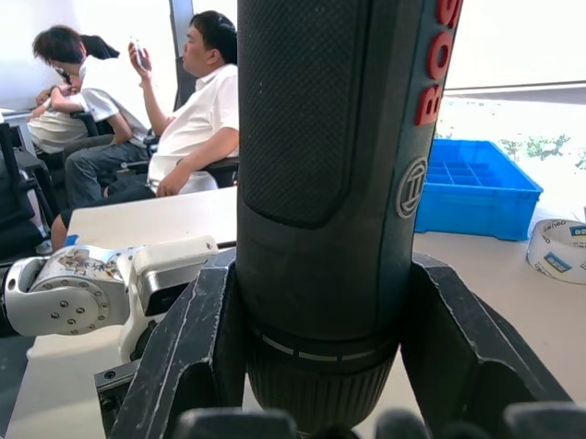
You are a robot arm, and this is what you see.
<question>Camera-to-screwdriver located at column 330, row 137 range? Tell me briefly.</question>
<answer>About 56 mm from the camera.</answer>
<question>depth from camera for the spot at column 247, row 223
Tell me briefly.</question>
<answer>Depth: 69 mm.</answer>
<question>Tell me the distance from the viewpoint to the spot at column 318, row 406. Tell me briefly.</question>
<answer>Estimated at 78 mm.</answer>
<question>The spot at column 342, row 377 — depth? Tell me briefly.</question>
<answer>Estimated at 73 mm.</answer>
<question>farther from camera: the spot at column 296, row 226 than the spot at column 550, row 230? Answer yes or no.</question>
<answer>No</answer>
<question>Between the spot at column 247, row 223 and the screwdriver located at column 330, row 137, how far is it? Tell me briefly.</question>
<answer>About 23 mm, straight-line.</answer>
